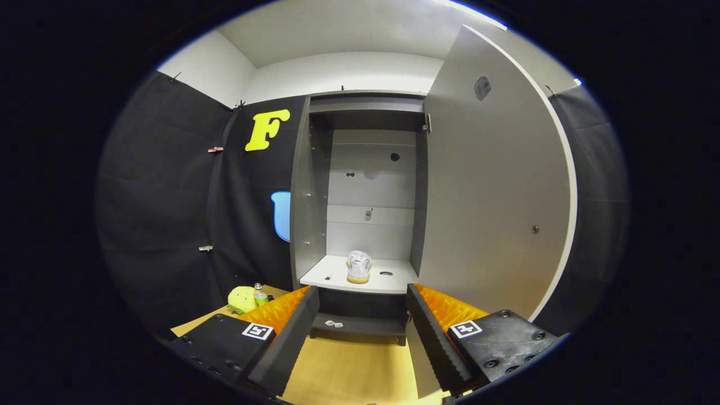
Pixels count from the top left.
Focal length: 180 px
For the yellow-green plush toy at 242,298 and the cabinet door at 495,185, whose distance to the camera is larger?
That would be the yellow-green plush toy.
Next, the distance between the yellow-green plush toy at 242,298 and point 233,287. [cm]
Just about 44.3 cm.
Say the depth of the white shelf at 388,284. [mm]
479 mm from the camera.
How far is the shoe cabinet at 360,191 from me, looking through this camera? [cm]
Looks like 73.1 cm.
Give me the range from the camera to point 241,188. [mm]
That's 845 mm.
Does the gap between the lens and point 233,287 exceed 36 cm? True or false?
true
